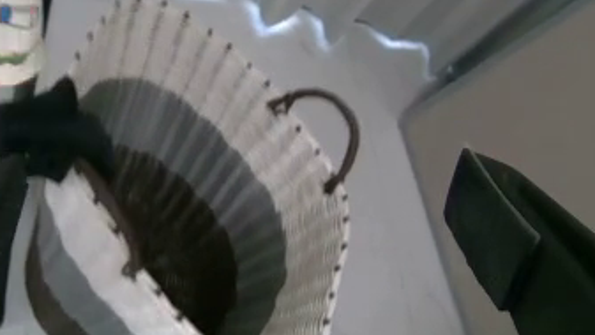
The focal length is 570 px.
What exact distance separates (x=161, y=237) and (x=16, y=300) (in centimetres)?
27.2

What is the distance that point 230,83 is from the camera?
0.812 m

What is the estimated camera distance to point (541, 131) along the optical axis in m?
1.274

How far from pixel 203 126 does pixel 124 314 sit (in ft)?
1.120

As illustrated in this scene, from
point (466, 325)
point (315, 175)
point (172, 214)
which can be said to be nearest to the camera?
point (315, 175)

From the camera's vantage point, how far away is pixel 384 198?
1.413 metres

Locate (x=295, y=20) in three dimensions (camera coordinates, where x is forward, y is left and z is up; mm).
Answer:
(1519, 11, 383)

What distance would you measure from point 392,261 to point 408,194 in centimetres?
20.0

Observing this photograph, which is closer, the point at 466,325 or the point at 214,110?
the point at 214,110

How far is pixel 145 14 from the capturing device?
76.3 centimetres

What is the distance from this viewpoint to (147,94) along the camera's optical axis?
869 mm

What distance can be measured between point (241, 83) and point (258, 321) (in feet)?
1.106

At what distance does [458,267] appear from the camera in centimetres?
139.1

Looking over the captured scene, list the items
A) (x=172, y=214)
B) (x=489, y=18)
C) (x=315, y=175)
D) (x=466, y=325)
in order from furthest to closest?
(x=489, y=18) → (x=466, y=325) → (x=172, y=214) → (x=315, y=175)

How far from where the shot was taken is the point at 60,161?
0.546 meters

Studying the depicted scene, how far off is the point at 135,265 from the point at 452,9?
128.7 centimetres

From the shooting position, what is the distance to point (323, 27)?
155.3 cm

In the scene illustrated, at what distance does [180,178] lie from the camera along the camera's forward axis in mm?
969

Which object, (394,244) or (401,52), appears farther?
(401,52)

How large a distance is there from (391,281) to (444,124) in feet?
1.357

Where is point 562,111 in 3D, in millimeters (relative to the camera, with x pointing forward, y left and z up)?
(1245, -516, 110)

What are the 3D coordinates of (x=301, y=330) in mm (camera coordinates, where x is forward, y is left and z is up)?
(696, -2, -197)

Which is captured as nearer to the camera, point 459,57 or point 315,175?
point 315,175
